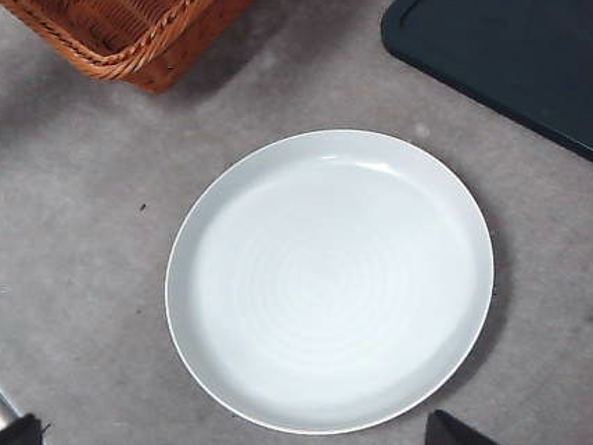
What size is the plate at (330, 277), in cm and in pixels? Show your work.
True span ≈ 18.5 cm
Edges: (165, 282), (493, 282)
Span in pixels = 493 - 165 = 328 px
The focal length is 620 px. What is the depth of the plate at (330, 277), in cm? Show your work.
Depth = focal length × true span / span in pixels = 620 × 18.5 / 328 = 35.0 cm
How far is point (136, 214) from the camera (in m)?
0.432
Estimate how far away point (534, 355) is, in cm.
32.0
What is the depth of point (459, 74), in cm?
38.7
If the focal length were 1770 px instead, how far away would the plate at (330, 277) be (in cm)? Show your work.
Depth = focal length × true span / span in pixels = 1770 × 18.5 / 328 = 99.8 cm
